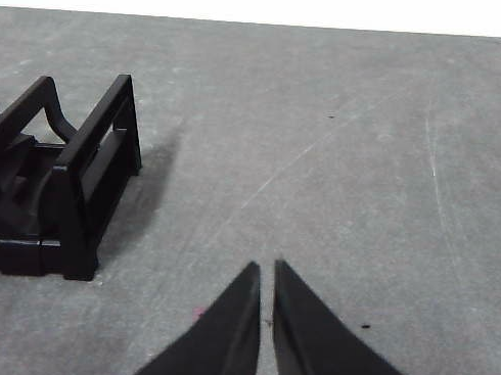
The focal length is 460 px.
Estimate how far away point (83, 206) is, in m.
0.25
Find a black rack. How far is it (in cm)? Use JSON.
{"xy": [23, 205], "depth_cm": 27.7}
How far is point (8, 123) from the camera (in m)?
0.27
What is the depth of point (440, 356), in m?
0.24
